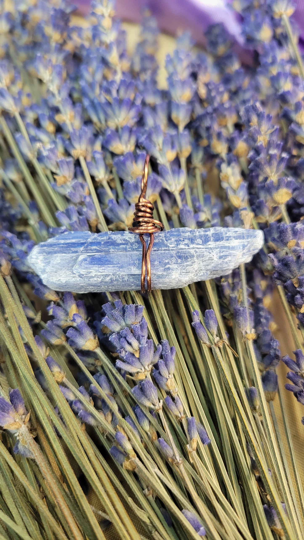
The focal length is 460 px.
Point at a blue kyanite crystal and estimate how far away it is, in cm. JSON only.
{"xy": [125, 257], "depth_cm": 9.7}
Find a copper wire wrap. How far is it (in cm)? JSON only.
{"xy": [145, 227], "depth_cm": 9.6}
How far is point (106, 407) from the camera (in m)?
0.091
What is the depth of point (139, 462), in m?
0.081
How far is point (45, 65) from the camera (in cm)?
11.9
